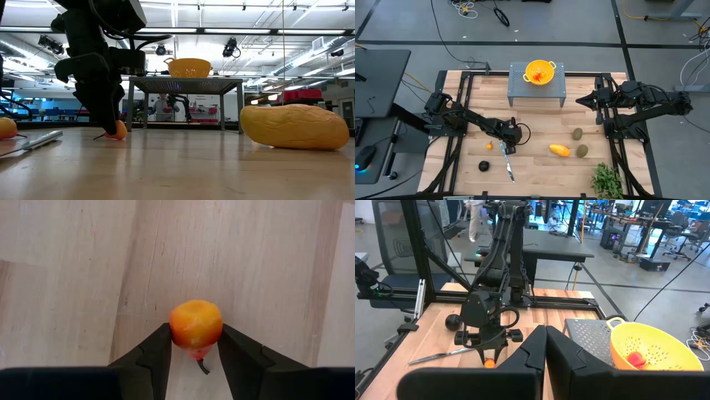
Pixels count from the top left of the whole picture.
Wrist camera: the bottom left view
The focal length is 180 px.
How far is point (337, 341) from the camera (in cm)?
12.2
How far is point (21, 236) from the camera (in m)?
0.11
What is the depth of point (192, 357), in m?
0.11
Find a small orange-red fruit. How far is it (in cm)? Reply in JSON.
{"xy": [195, 324], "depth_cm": 8.8}
